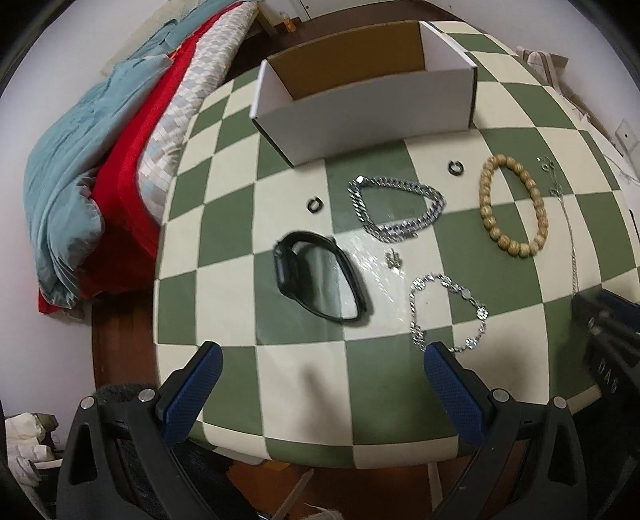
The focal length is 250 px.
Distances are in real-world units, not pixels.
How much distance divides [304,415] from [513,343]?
0.158 metres

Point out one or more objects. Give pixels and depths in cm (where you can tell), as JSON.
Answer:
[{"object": "dark open ring", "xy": [314, 205]}, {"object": "table", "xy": [279, 372], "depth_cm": 17.6}]

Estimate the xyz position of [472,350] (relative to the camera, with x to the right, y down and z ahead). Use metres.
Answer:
(0.099, 0.052, 0.133)

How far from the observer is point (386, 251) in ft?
0.558

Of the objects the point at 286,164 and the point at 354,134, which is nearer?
the point at 354,134

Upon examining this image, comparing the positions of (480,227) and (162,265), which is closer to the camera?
(480,227)

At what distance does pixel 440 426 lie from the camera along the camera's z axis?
0.127 m

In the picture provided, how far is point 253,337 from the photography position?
0.191m

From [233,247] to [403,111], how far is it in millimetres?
191

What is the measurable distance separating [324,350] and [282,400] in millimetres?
54

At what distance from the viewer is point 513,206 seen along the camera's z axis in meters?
0.141

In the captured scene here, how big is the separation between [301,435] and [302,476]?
56.0 cm

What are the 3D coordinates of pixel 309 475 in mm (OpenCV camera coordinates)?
(-34, 561, 504)

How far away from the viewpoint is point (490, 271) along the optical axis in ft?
0.459

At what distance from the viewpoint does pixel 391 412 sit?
142 millimetres

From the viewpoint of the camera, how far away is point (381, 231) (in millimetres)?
173

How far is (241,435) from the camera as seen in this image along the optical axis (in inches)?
6.81

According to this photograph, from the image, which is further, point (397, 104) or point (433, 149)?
point (433, 149)
